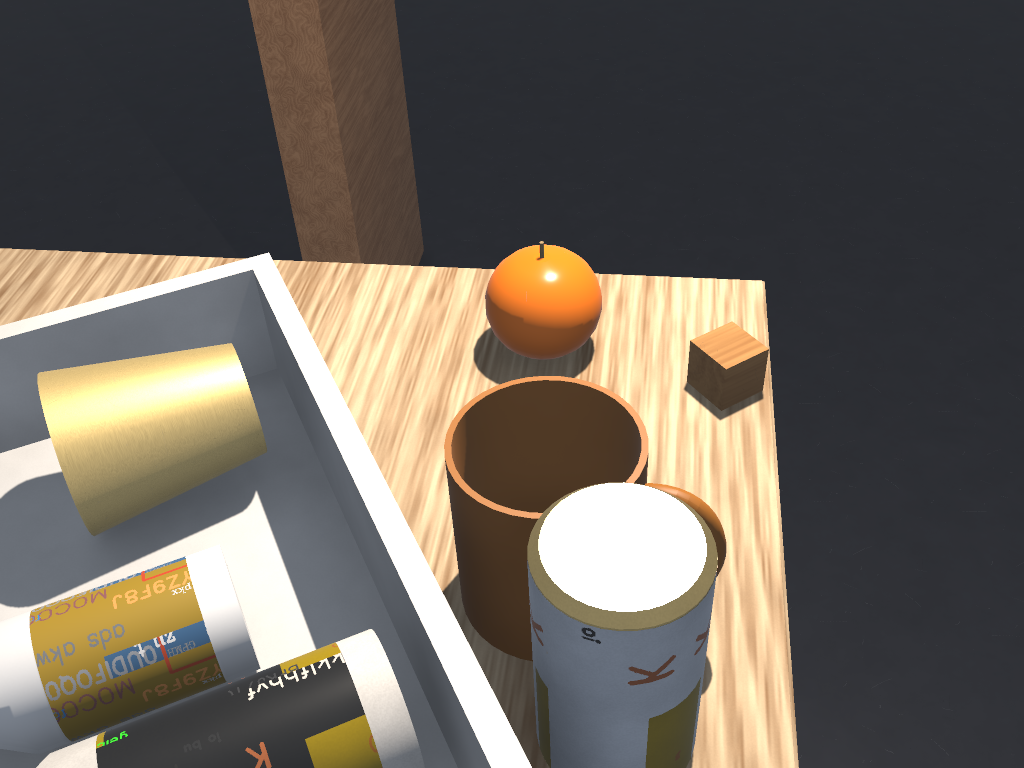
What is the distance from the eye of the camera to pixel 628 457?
47.1 centimetres

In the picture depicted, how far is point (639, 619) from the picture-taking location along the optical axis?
34.4 cm

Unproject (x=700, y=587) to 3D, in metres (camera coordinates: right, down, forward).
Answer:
(0.063, 0.068, 0.353)

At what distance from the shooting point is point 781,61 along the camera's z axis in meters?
2.915

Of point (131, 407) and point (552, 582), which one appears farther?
point (131, 407)

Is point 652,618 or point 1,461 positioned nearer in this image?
point 652,618

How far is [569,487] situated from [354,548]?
11.1 centimetres

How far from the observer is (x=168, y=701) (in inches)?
17.42

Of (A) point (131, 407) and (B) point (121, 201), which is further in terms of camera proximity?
(B) point (121, 201)

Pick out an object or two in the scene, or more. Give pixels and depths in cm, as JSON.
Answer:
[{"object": "cup", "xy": [148, 428], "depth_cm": 50.1}, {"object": "cube", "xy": [727, 365], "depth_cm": 57.6}]

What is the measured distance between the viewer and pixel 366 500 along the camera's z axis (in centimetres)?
45.1

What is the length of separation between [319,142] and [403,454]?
3.899ft

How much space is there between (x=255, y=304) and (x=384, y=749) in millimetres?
296

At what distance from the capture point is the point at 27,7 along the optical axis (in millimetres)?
3477

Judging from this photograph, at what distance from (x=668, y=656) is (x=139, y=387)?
0.948ft

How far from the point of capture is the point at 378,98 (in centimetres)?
185.8

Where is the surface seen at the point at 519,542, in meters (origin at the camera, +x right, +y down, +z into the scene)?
(0.003, 0.063, 0.423)

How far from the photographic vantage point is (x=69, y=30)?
3312 millimetres
